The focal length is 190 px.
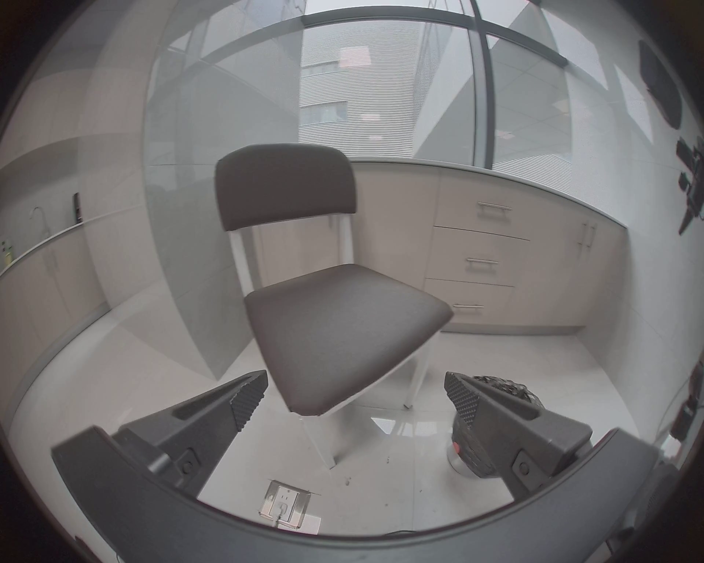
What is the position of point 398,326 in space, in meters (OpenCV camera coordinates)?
(0.083, 0.077, 0.330)

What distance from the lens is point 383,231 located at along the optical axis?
73.0 cm

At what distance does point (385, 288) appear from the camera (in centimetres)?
45.4

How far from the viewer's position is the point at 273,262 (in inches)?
34.20

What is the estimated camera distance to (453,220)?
656 mm

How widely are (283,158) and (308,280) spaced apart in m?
0.321

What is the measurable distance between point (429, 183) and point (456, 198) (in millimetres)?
118

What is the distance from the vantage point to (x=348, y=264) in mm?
618

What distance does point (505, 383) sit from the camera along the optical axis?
395 millimetres

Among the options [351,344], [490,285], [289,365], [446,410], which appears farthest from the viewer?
[490,285]

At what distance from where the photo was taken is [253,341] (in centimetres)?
88.8

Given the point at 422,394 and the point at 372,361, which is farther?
the point at 422,394

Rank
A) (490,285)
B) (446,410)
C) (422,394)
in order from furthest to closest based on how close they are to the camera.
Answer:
(490,285) → (422,394) → (446,410)

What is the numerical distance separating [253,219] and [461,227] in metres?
0.709

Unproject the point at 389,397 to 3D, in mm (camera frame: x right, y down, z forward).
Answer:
(138, 429, 638)

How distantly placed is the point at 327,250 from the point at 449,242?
1.660 ft

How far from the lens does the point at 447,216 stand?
2.146ft

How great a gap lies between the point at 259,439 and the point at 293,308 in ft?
1.637

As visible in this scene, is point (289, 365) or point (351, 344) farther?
point (351, 344)

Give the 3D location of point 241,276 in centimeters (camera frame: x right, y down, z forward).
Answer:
(-28.5, -1.5, 44.3)

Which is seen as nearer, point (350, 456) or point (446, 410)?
point (350, 456)

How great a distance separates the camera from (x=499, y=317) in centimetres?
80.4

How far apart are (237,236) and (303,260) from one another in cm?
43.4
